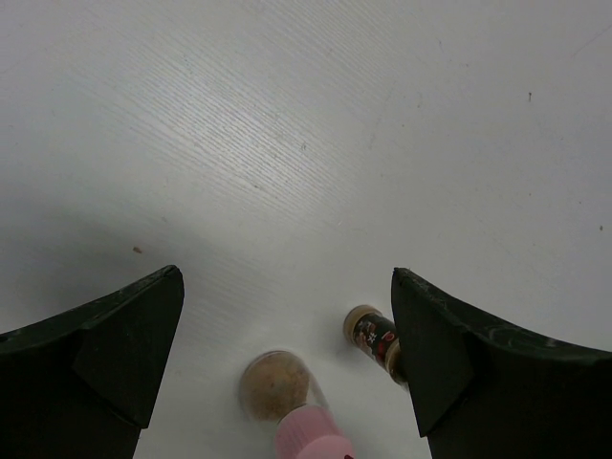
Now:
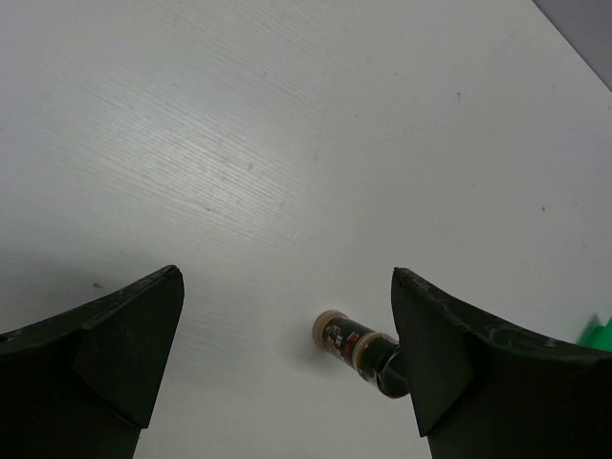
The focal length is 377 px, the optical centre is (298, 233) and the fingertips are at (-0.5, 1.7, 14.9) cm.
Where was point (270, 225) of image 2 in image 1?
[315, 210]
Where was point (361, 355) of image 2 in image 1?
[396, 356]
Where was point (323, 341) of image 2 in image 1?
[354, 336]
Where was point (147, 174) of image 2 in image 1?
[199, 142]
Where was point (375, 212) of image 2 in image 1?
[422, 209]
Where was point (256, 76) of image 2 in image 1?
[321, 52]
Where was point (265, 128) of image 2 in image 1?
[323, 108]
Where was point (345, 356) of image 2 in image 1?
[377, 355]
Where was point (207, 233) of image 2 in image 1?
[252, 211]
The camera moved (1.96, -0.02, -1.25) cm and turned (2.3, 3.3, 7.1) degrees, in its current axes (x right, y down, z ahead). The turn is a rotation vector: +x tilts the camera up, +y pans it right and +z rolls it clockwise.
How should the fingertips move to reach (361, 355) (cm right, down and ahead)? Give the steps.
In image 1: (396, 356)
Lens distortion: small
Without the rotation = (396, 356) rotated by (-2.3, -3.3, -7.1) degrees = (390, 359)
Disparity in x = 390 − 361 = 29 px
Pixels from centre = 390 − 298 = 92 px
Depth = (focal length × move right − pixels from centre × move ahead) ÷ disparity = (377 × 1.96 − 92 × (-1.25)) ÷ 29 = (738.92 − (-115)) ÷ 29 = 853.92 ÷ 29 = 29.4 cm
Right of the camera = (x − centre x) × depth ÷ focal length = (361 − 298) × 29.4 ÷ 377 = 4.9 cm
Down from the camera = (y − centre y) × depth ÷ focal length = (355 − 233) × 29.4 ÷ 377 = 9.5 cm
Offset = (right, down, depth) − fingertips = (4.9, 9.5, 29.4) − (-0.5, 1.7, 14.9) = (5.4, 7.8, 14.5) cm
Is that point where the fingertips would close? no
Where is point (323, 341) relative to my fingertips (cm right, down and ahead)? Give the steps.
In image 1: (354, 336)
Lens distortion: small
Without the rotation = (354, 336) rotated by (-2.3, -3.3, -7.1) degrees = (346, 345)
Disparity in x = 346 − 323 = 23 px
Pixels from centre = 346 − 298 = 48 px
Depth = (focal length × move right − pixels from centre × move ahead) ÷ disparity = (377 × 1.96 − 48 × (-1.25)) ÷ 23 = (738.92 − (-60)) ÷ 23 = 798.92 ÷ 23 = 34.7 cm
Right of the camera = (x − centre x) × depth ÷ focal length = (323 − 298) × 34.7 ÷ 377 = 2.3 cm
Down from the camera = (y − centre y) × depth ÷ focal length = (341 − 233) × 34.7 ÷ 377 = 9.9 cm
Offset = (right, down, depth) − fingertips = (2.3, 9.9, 34.7) − (-0.5, 1.7, 14.9) = (2.8, 8.2, 19.8) cm
Is that point where the fingertips would close? no
